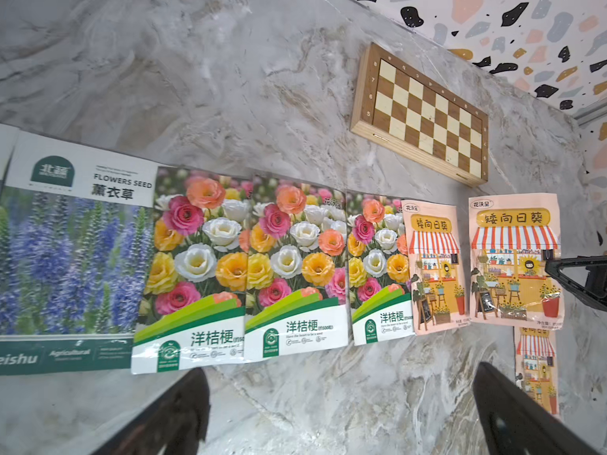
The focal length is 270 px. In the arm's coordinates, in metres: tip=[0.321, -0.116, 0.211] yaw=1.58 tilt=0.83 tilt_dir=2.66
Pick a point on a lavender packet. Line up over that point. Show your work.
Lavender packet: pixel (70, 248)
Going straight down, the gripper lands at: (253, 328)
Error right in the picture ≈ -0.146 m
Error up in the picture ≈ 0.064 m
Picture right, in the arm's axes = (cos(yaw), sin(yaw)) = (cos(1.58), sin(1.58)) = (-0.009, 1.000)
Picture up, in the arm's axes = (-sin(yaw), cos(yaw)) = (-1.000, -0.009)
Move = error right × picture right + error up × picture up = -0.146 × (-0.009, 1.000) + 0.064 × (-1.000, -0.009) = (-0.063, -0.147) m
Goal = tip + move = (0.321, -0.116) + (-0.063, -0.147) = (0.258, -0.263) m
Length of the move = √((-0.063)² + (-0.147)²) = 0.160 m
Already lined up (within 0.02 m)? 0.160 ≥ 0.02, so no
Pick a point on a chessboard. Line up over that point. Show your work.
Chessboard: pixel (418, 113)
Going straight down, the gripper lands at: (253, 328)
Error right in the picture ≈ 0.206 m
Error up in the picture ≈ 0.268 m
Picture right, in the arm's axes = (cos(yaw), sin(yaw)) = (cos(1.58), sin(1.58)) = (-0.009, 1.000)
Picture up, in the arm's axes = (-sin(yaw), cos(yaw)) = (-1.000, -0.009)
Move = error right × picture right + error up × picture up = 0.206 × (-0.009, 1.000) + 0.268 × (-1.000, -0.009) = (-0.270, 0.204) m
Goal = tip + move = (0.321, -0.116) + (-0.270, 0.204) = (0.051, 0.088) m
Length of the move = √((-0.270)² + 0.204²) = 0.338 m
Already lined up (within 0.02 m)? 0.338 ≥ 0.02, so no
